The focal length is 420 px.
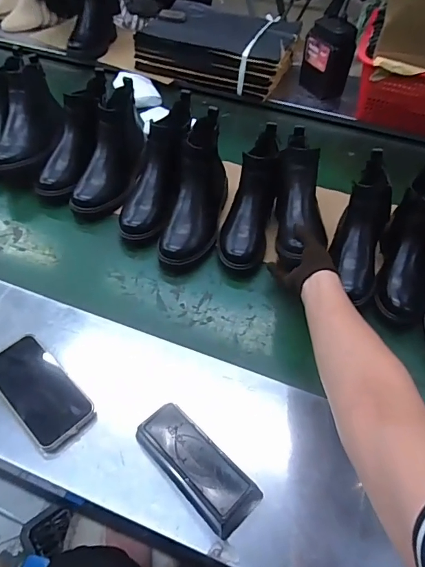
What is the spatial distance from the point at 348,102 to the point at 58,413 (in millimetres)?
1035

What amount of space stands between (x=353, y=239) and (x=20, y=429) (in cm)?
55.9

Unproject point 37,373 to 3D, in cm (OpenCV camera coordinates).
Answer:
(-23.8, 12.2, 56.8)

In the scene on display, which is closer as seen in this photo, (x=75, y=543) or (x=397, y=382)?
(x=397, y=382)

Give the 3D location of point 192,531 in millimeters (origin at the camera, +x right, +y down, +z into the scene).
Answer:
(-22, 282, 475)

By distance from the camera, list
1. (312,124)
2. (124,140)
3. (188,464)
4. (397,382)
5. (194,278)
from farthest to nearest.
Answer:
(312,124) > (124,140) > (194,278) > (188,464) > (397,382)

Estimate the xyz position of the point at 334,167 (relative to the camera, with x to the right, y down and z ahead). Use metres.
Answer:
(0.320, -0.304, 1.095)

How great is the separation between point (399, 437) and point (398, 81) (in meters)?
0.811

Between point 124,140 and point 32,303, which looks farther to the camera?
point 124,140

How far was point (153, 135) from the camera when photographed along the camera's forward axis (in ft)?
2.489

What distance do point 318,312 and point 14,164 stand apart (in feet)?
2.240

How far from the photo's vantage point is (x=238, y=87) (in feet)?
3.414

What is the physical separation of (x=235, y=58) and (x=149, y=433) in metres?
0.880

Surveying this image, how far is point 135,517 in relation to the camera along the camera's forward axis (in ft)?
1.567

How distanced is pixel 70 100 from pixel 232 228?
42.0 centimetres

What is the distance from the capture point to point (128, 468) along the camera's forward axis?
0.512 metres

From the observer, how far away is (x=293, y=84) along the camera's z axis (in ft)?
3.782

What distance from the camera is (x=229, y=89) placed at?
105.7 centimetres

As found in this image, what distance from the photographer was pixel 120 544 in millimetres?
848

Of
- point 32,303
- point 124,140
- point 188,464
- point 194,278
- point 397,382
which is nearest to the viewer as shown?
point 397,382

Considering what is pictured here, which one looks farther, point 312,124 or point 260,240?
point 312,124

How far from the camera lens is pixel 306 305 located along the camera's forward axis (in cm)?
56.2

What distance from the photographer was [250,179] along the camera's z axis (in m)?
0.728
